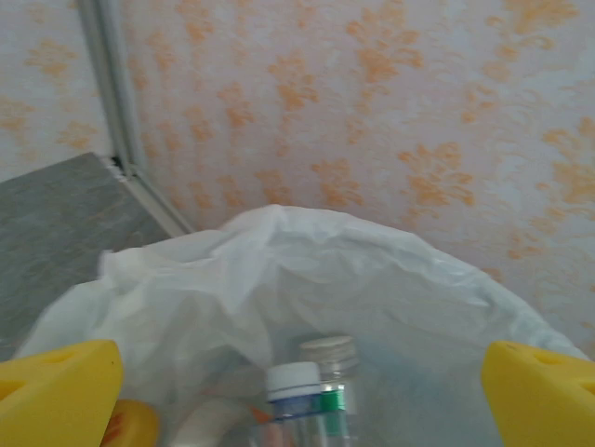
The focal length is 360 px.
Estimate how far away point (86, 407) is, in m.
0.08
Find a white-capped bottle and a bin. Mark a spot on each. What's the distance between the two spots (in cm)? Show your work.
White-capped bottle: pixel (296, 391), depth ≈ 20.5 cm
Bin: pixel (307, 270), depth ≈ 21.1 cm
Offset across the image ≈ 6.8 cm
Depth offset = 21.1 - 20.5 = 0.6 cm
Distance = sqrt(offset across the image^2 + depth offset^2) = sqrt(6.8^2 + 0.6^2) = 6.8 cm
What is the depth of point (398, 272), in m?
0.20
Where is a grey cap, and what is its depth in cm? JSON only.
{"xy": [330, 358], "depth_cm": 24.8}
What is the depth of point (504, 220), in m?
0.23
